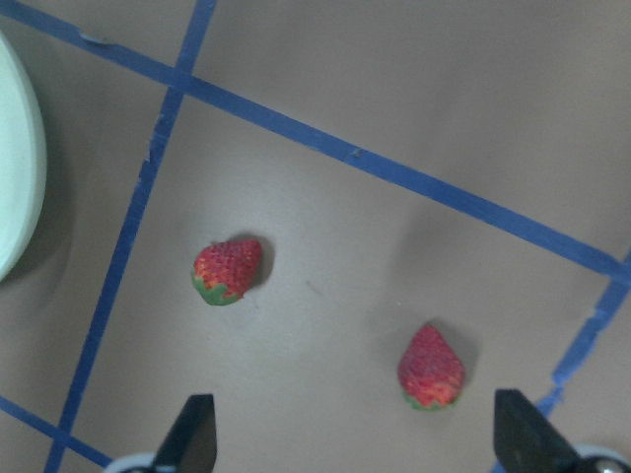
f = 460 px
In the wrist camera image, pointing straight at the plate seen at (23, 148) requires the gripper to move up.
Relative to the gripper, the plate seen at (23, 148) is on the left.
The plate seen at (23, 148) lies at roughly 0.245 metres from the camera.
